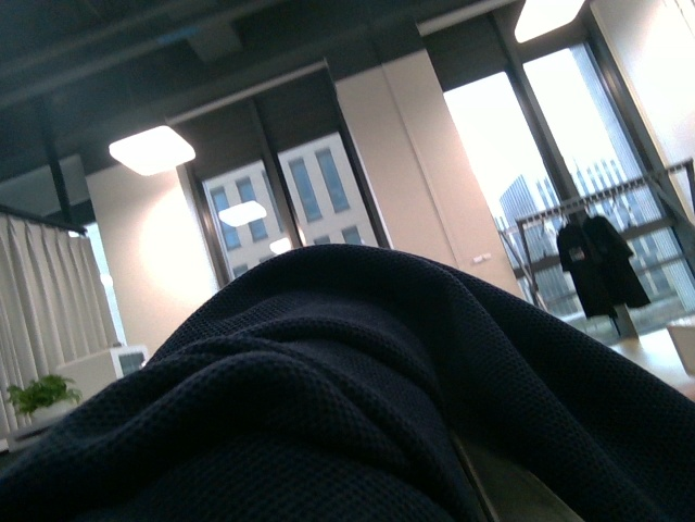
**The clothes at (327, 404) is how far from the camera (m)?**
approx. 0.064m

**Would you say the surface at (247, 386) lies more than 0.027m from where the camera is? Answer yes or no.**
yes

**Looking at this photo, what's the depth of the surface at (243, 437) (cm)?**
approx. 6.4cm

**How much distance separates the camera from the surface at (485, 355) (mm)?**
approx. 78mm

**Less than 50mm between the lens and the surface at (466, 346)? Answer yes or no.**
no

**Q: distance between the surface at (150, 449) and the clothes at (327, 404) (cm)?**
approx. 2.8cm

